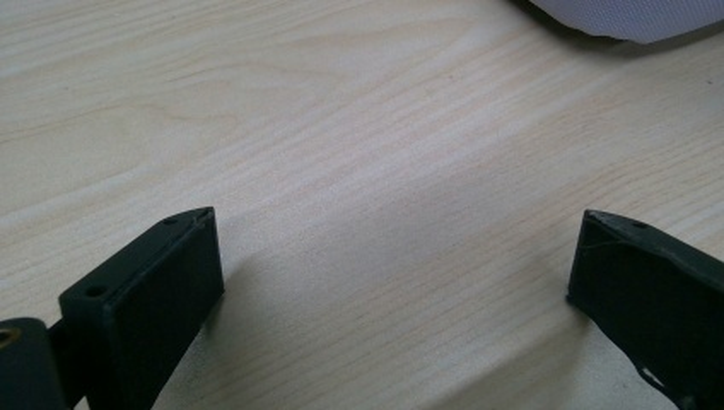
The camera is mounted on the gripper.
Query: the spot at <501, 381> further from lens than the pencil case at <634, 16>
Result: Nope.
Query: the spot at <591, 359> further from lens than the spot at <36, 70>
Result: Nope.
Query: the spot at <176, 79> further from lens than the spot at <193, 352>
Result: Yep.
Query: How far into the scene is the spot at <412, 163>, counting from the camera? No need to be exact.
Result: 118 mm.
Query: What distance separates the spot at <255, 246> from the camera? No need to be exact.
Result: 106 mm.
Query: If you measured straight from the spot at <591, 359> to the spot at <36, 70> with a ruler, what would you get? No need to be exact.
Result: 205 mm.
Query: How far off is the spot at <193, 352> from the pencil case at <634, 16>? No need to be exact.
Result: 181 mm.
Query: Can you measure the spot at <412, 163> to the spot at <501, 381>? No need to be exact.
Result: 65 mm.
